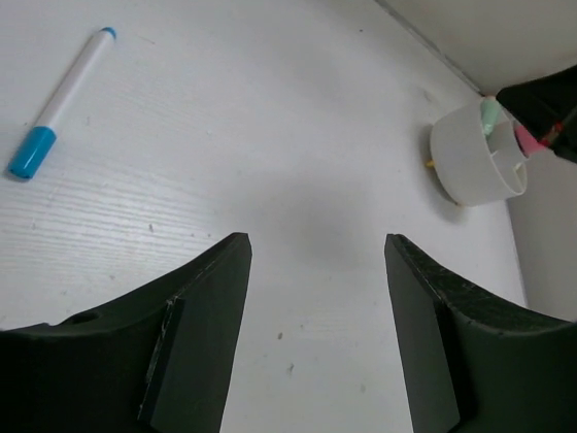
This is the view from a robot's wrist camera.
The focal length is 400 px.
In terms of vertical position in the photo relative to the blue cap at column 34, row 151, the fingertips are further down.
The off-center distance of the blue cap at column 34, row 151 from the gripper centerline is 0.161 m left.
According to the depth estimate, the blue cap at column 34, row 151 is 0.223 m from the camera.
